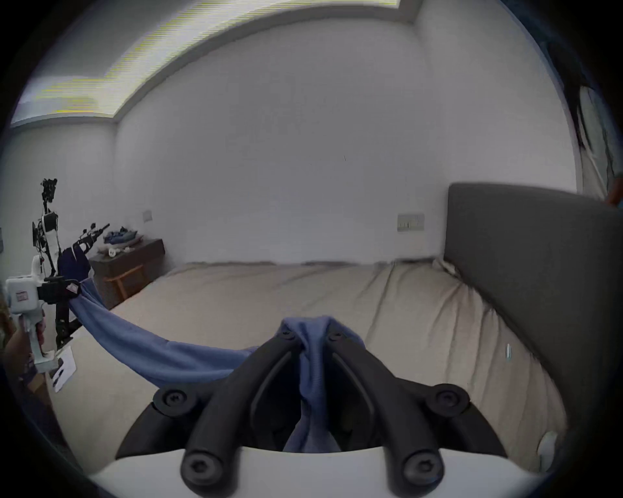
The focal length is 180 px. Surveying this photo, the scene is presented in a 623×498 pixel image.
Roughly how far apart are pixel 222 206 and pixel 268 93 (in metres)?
0.823

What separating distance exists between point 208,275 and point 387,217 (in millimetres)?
1185

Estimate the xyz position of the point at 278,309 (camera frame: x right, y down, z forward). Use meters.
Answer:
(-0.135, 0.243, 0.717)

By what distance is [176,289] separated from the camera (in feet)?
2.970

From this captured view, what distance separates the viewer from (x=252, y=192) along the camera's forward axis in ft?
3.601

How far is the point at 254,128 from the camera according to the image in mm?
961

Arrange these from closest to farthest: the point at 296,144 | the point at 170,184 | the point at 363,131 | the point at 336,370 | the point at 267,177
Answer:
the point at 336,370, the point at 363,131, the point at 296,144, the point at 267,177, the point at 170,184

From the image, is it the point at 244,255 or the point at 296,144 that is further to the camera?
the point at 244,255

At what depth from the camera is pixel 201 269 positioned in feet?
3.894

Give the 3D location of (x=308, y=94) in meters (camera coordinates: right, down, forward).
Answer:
(-0.018, -0.927, 0.847)

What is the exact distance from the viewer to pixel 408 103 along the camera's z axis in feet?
2.505

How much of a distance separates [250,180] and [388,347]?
1.126 m

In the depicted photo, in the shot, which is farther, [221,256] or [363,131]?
[221,256]

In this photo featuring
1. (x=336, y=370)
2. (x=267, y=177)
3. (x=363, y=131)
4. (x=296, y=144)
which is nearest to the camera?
(x=336, y=370)

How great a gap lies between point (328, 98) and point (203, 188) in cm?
102.2

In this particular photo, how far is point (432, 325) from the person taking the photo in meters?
0.510

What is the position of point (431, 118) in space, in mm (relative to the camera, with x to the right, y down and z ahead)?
(720, -783, 765)

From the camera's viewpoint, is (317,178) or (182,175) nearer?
(317,178)

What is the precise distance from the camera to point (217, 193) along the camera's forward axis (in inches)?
44.63

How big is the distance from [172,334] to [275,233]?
82.1 centimetres

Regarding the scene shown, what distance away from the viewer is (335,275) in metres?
0.980

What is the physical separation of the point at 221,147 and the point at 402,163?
3.772ft

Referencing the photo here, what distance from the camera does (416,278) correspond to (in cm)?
84.8
